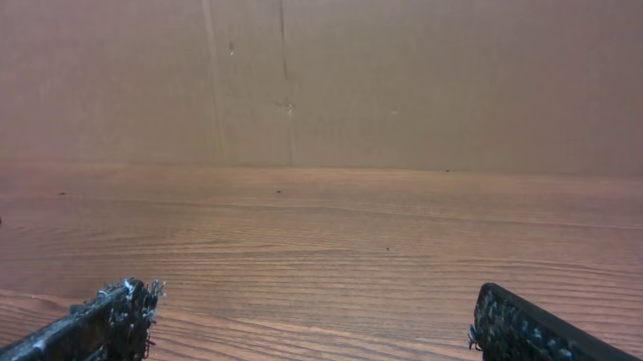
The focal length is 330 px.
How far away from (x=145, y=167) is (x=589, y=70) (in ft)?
2.70

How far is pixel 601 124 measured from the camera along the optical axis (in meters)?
0.53

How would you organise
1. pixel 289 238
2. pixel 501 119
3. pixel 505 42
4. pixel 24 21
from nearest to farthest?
pixel 289 238, pixel 505 42, pixel 501 119, pixel 24 21

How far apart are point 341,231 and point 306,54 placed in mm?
317

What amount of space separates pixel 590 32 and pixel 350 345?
22.03 inches

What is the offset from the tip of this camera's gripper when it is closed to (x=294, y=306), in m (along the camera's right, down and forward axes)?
(-0.024, 0.094, 0.234)

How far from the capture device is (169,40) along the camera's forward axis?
600 millimetres

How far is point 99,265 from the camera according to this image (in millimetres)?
403

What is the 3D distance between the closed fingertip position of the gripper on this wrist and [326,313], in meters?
0.24

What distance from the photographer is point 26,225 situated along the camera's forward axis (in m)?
0.50

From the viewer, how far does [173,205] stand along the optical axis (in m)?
0.53

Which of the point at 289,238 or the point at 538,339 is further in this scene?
the point at 289,238

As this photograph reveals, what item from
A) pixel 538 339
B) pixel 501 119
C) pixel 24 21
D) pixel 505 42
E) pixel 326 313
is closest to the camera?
pixel 538 339

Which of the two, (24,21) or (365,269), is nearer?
(365,269)

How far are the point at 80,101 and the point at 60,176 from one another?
0.535 ft

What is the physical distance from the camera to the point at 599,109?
1.700 ft

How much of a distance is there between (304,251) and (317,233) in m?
0.04

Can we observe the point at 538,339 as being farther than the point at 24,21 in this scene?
No

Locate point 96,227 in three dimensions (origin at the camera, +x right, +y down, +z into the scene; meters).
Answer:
(-0.332, 0.073, 0.484)

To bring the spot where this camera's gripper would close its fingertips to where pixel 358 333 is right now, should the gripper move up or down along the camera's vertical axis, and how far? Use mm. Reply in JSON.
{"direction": "down", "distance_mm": 106}

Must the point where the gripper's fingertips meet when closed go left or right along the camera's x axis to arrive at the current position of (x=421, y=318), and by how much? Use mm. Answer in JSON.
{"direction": "right", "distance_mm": 97}

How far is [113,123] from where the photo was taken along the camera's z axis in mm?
690

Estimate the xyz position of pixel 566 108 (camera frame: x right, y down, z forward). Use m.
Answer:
(0.403, -0.114, 0.526)

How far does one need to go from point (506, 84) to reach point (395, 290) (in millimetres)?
400

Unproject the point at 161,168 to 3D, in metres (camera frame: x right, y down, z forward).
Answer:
(-0.329, -0.021, 0.679)

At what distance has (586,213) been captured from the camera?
453mm

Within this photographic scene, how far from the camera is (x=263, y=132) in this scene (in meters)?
0.64
